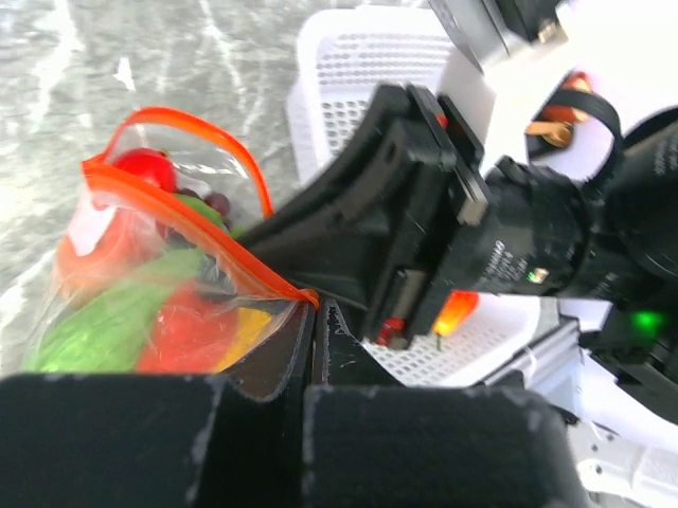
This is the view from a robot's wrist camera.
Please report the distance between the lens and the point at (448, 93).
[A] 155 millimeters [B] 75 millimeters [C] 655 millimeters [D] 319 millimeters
A
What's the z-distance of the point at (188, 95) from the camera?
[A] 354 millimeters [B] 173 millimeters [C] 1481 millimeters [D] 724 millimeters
A
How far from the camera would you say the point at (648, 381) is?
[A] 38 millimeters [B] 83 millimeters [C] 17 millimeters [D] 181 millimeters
D
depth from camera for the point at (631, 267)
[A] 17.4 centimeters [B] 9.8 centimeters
A
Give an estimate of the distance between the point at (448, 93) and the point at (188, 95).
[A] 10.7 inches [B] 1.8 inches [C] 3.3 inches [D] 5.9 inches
A
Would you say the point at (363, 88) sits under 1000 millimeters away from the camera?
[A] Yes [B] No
A
